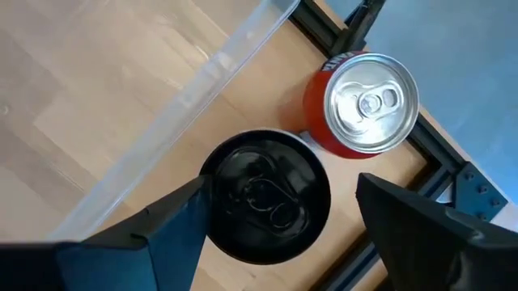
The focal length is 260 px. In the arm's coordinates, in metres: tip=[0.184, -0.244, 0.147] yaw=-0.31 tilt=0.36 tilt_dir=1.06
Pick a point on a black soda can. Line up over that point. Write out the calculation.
Black soda can: at (265, 196)
Where the gripper would land: (282, 189)
Offset right in the image ≈ -0.006 m
Offset up in the image ≈ -0.003 m
Image right, in the arm's axes = (cos(yaw), sin(yaw)) = (cos(-0.31), sin(-0.31)) = (0.952, -0.305)
Image up, in the arm's axes = (-sin(yaw), cos(yaw)) = (0.305, 0.952)
Move = offset right × image right + offset up × image up = -0.006 × (0.952, -0.305) + (-0.003) × (0.305, 0.952) = (-0.007, -0.001) m
Target = tip + move = (0.184, -0.244) + (-0.007, -0.001) = (0.177, -0.245) m
Distance to move = √((-0.007)² + (-0.001)²) = 0.007 m
Lined up before the move (within 0.02 m)? 0.007 < 0.02, so yes
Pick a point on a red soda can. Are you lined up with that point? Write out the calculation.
Red soda can: at (368, 101)
Where the gripper would land: (282, 189)
Offset right in the image ≈ 0.051 m
Offset up in the image ≈ 0.041 m
Image right, in the arm's axes = (cos(yaw), sin(yaw)) = (cos(-0.31), sin(-0.31)) = (0.952, -0.305)
Image up, in the arm's axes = (-sin(yaw), cos(yaw)) = (0.305, 0.952)
Move = offset right × image right + offset up × image up = 0.051 × (0.952, -0.305) + 0.041 × (0.305, 0.952) = (0.061, 0.023) m
Target = tip + move = (0.184, -0.244) + (0.061, 0.023) = (0.245, -0.221) m
Distance to move = √(0.061² + 0.023²) = 0.065 m
Lined up (within 0.02 m)? 0.065 ≥ 0.02, so no
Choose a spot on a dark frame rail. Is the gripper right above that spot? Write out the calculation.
Dark frame rail: at (437, 170)
Where the gripper would land: (282, 189)
Offset right in the image ≈ 0.180 m
Offset up in the image ≈ -0.007 m (as if seen from straight overhead; perspective puts the point's pixel above the landing spot)
Image right, in the arm's axes = (cos(yaw), sin(yaw)) = (cos(-0.31), sin(-0.31)) = (0.952, -0.305)
Image up, in the arm's axes = (-sin(yaw), cos(yaw)) = (0.305, 0.952)
Move = offset right × image right + offset up × image up = 0.180 × (0.952, -0.305) + (-0.007) × (0.305, 0.952) = (0.169, -0.062) m
Target = tip + move = (0.184, -0.244) + (0.169, -0.062) = (0.353, -0.306) m
Distance to move = √(0.169² + (-0.062)²) = 0.180 m
Lined up (within 0.02 m)? 0.180 ≥ 0.02, so no
